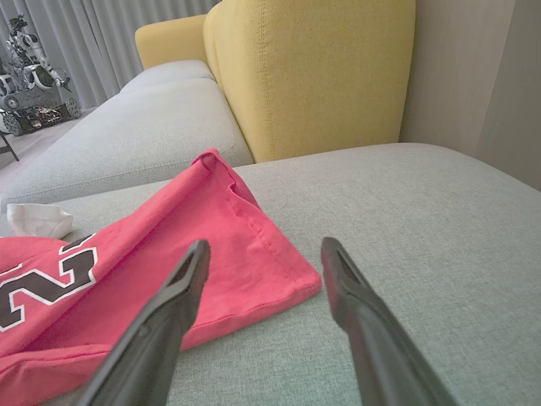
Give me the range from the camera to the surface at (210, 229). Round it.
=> 9 inches
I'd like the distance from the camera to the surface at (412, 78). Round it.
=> 22 inches
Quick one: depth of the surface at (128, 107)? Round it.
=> 38 inches
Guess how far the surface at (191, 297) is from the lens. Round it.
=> 3 inches
